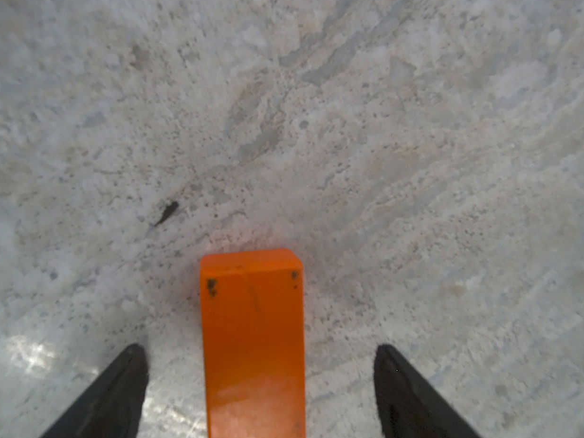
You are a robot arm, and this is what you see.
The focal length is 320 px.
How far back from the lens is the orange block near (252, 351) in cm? 9cm
